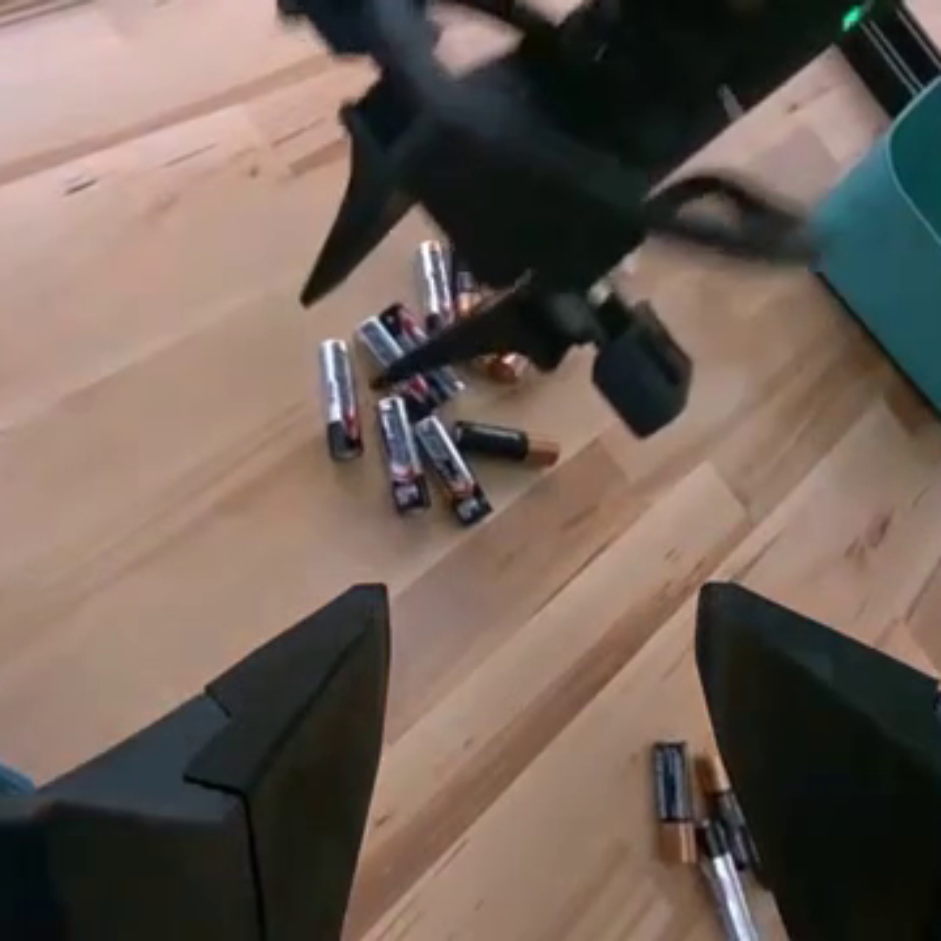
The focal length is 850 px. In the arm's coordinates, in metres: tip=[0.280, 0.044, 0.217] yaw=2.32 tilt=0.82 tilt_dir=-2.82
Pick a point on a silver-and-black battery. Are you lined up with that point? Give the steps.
Silver-and-black battery: pixel (343, 419)
Where the gripper would land, going straight down: (251, 749)
Gap right in the picture ≈ 0.022 m
Gap up in the picture ≈ 0.130 m
Picture right, in the arm's axes = (cos(yaw), sin(yaw)) = (cos(2.32), sin(2.32)) = (-0.681, 0.732)
Picture up, in the arm's axes = (-sin(yaw), cos(yaw)) = (-0.732, -0.681)
Move = gap right · picture right + gap up · picture up = 0.022 · (-0.681, 0.732) + 0.130 · (-0.732, -0.681) = (-0.110, -0.072) m
Target = tip + move = (0.280, 0.044) + (-0.110, -0.072) = (0.170, -0.028) m
Length of the move = √((-0.110)² + (-0.072)²) = 0.131 m
Lined up (within 0.02 m)? 0.131 ≥ 0.02, so no
